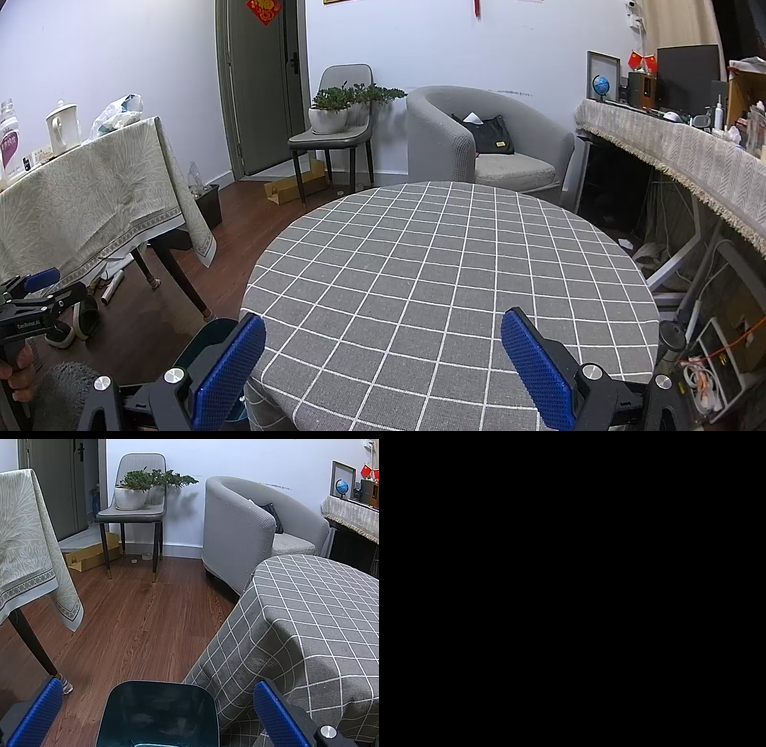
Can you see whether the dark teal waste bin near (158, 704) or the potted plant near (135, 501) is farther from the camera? The potted plant
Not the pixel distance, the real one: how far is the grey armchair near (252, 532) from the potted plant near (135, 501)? 2.5 ft
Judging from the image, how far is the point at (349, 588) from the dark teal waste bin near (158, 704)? 1.7 ft
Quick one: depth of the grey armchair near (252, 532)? 3.5 ft
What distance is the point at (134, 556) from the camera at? 6.2 ft
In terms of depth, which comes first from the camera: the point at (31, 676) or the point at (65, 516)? The point at (31, 676)
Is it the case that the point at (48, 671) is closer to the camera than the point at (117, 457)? Yes
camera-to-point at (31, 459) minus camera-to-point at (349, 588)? 4.0 ft
